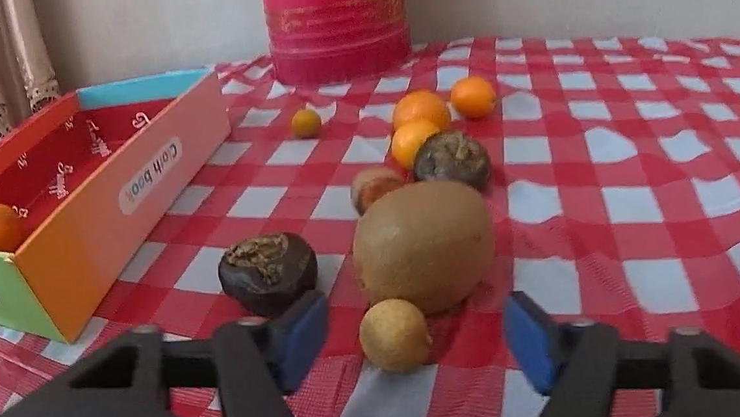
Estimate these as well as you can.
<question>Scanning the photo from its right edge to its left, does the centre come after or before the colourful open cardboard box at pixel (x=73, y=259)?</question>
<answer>Before</answer>
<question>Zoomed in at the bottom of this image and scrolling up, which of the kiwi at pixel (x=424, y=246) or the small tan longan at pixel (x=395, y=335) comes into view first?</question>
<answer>The small tan longan</answer>
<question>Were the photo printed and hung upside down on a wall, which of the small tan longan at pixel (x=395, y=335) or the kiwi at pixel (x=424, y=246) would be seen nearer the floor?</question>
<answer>The kiwi</answer>
